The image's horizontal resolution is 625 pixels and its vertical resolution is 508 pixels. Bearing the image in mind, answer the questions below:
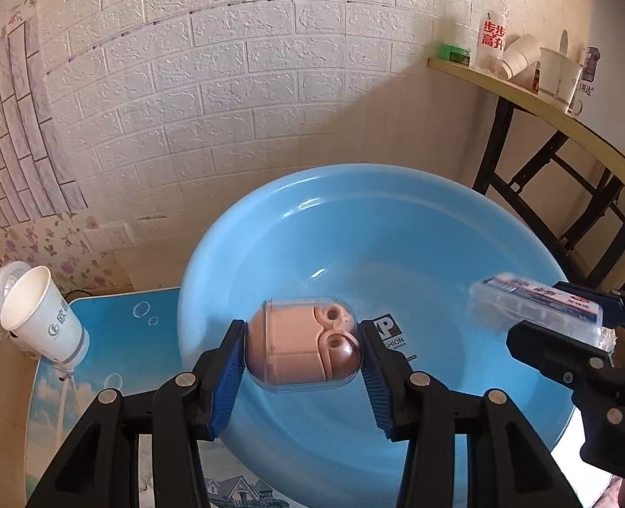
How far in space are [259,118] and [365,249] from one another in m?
0.414

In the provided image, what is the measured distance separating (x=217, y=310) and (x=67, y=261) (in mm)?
941

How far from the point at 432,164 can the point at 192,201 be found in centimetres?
62.0

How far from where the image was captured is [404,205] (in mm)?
235

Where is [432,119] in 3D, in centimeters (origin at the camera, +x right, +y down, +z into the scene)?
(29.1, -32.2, 55.6)

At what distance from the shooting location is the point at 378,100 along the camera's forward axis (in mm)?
517

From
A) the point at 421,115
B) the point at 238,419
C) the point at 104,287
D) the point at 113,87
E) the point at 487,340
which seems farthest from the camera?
the point at 104,287

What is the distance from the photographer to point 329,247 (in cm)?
24.2

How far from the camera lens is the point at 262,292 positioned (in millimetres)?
196

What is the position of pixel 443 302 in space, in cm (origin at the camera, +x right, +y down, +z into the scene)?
(11.8, 4.3, 22.4)

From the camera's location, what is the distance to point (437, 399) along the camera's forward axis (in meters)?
0.064

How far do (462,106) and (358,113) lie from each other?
277 mm

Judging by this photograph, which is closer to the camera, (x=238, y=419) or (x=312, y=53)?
(x=238, y=419)

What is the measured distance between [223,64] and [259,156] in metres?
0.223

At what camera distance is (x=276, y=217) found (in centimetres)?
20.4

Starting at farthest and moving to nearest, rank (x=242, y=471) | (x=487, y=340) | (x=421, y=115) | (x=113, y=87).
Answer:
(x=421, y=115) > (x=113, y=87) > (x=487, y=340) > (x=242, y=471)

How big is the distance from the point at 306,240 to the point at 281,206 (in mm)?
39

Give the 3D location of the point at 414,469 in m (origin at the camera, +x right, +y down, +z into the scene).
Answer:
(0.023, 0.047, 0.043)

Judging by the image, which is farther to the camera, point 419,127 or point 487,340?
point 419,127

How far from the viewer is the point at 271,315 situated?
3.99 inches

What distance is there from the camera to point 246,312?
0.559 ft

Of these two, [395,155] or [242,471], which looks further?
[395,155]

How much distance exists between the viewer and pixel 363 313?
227 millimetres
